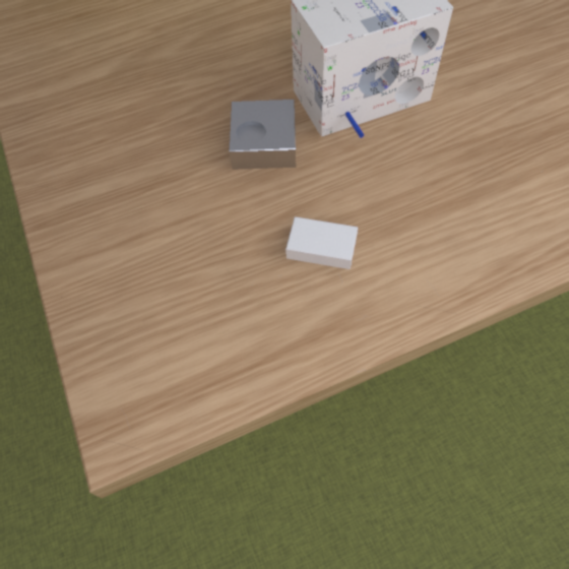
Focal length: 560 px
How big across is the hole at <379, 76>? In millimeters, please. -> ~41 mm
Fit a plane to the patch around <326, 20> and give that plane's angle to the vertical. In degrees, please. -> ~90 deg
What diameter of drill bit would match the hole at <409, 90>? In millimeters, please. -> ~31 mm
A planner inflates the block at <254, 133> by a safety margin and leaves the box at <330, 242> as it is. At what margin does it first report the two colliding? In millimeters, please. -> ~69 mm
